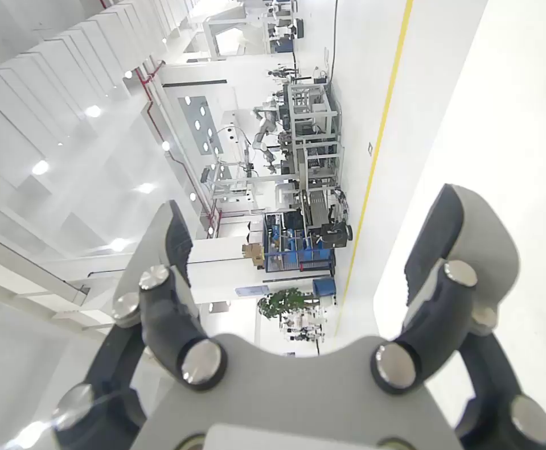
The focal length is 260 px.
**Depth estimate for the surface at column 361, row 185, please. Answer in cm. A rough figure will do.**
The depth is 310 cm.

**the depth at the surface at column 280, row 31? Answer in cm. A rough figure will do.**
The surface at column 280, row 31 sits about 603 cm away.

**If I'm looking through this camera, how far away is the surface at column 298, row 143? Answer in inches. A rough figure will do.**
That's 171 in.

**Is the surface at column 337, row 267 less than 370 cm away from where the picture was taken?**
Nope.

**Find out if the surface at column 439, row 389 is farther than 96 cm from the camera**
Nope.

